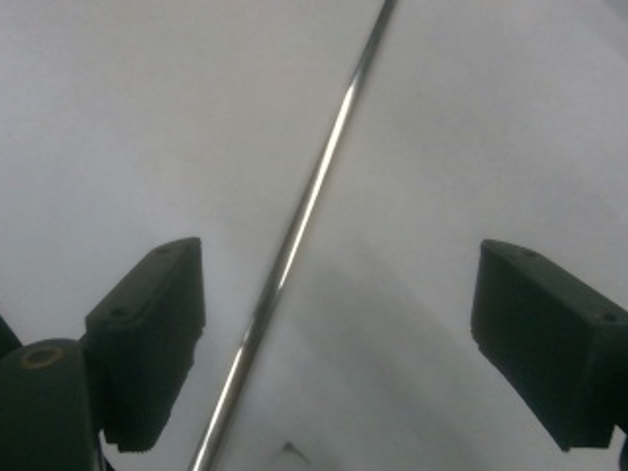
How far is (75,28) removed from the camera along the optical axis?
15.0 centimetres

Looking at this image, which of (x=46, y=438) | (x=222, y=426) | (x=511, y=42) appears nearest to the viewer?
(x=46, y=438)

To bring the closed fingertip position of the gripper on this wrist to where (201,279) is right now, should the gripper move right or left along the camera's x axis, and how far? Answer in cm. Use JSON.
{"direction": "left", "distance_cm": 3.2}

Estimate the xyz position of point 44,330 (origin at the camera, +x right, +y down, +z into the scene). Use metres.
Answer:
(-0.088, 0.031, 0.135)

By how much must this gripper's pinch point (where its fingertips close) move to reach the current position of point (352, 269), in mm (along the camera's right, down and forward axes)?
(7, 5, 28)

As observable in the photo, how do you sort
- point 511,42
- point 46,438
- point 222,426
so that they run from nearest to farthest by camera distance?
point 46,438 < point 222,426 < point 511,42

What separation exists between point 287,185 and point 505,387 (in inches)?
3.77

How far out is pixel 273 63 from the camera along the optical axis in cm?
15.0

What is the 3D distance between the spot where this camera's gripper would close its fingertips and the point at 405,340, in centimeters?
4.4

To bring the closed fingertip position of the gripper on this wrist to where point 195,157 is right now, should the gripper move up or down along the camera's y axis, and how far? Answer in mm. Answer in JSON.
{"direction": "up", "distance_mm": 33}

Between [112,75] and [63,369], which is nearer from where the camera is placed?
[63,369]

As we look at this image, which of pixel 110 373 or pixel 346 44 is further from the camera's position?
pixel 346 44

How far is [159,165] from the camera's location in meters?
0.144

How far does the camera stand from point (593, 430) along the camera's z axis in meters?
0.070

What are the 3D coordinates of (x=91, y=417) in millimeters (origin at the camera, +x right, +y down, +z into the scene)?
(-28, 23, 52)

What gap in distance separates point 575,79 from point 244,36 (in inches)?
4.63

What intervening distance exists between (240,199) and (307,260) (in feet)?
0.099

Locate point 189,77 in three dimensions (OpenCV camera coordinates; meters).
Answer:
(-0.044, -0.056, 0.148)

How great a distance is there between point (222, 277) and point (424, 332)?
68 millimetres

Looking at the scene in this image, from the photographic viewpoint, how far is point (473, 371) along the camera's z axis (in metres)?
0.137

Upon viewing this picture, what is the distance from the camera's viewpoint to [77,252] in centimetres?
13.9

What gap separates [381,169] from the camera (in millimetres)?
146

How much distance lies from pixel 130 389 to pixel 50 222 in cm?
9.9

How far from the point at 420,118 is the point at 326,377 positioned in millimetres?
92

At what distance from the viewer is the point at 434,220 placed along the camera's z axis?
0.144 m

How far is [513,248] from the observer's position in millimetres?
93
